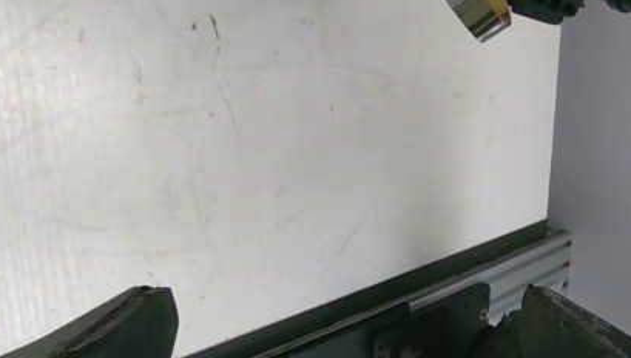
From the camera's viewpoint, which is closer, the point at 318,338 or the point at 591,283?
the point at 318,338

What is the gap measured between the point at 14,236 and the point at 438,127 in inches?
15.76

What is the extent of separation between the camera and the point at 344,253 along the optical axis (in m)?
0.59

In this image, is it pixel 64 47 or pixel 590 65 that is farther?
pixel 590 65

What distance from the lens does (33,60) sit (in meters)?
0.39

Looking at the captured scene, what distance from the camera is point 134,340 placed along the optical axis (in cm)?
12.5

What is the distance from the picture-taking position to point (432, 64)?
0.63 meters

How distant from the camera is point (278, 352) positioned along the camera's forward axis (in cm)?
55.8

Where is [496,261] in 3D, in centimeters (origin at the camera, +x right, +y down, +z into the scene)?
(21.3, 9.7, 77.5)

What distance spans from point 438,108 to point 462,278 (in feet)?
0.66

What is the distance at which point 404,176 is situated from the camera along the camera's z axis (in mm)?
630

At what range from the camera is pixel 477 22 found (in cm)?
38.9

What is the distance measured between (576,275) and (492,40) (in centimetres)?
38.3

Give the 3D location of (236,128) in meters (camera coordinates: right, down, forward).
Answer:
(-0.056, -0.036, 0.493)

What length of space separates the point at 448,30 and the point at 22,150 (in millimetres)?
404

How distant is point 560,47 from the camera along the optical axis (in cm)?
83.7

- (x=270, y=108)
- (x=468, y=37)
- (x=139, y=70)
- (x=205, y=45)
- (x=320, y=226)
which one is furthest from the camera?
(x=468, y=37)

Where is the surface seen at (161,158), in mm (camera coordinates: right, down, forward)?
(-102, -13, 455)

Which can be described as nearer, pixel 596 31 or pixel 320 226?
pixel 320 226

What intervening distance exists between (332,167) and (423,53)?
0.15 meters

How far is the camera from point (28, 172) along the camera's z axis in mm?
399

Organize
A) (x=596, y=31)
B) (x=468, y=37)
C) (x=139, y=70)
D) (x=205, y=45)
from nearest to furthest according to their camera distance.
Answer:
(x=139, y=70) → (x=205, y=45) → (x=468, y=37) → (x=596, y=31)

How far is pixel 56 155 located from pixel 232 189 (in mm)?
131
